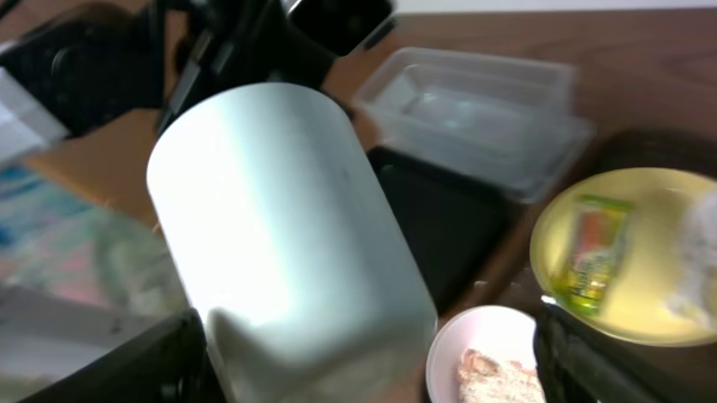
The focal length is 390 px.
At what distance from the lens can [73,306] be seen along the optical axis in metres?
0.36

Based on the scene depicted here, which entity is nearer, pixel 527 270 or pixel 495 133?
pixel 527 270

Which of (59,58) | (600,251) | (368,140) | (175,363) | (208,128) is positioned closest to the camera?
(175,363)

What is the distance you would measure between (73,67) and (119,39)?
0.03 meters

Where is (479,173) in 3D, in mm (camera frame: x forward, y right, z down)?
(512, 157, -36)

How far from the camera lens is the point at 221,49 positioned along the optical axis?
0.627ft

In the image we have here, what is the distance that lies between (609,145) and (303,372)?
19.28 inches

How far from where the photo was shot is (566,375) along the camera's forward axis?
0.257 ft

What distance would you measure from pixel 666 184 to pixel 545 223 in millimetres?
118

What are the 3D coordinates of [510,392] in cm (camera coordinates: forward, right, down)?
(36.4, 14.1, 17.8)

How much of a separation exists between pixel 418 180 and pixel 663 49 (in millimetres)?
360

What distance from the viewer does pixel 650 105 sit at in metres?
0.46

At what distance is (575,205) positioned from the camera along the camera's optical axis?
1.415ft

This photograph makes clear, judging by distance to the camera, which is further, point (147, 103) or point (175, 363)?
point (147, 103)

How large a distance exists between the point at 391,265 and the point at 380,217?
0.02 m

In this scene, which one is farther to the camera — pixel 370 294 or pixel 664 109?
pixel 664 109

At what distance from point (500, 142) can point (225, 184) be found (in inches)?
20.21

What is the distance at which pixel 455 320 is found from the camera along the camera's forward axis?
393 millimetres

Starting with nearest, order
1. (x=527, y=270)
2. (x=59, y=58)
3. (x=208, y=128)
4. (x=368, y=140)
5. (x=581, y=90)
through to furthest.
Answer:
(x=208, y=128) → (x=59, y=58) → (x=527, y=270) → (x=581, y=90) → (x=368, y=140)

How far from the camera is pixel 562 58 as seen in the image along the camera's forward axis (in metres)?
0.59

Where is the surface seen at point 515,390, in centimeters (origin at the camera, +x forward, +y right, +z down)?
(36.2, 14.5, 17.5)

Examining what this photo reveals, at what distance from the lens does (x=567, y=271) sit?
395 mm

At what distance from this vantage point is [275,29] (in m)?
0.19
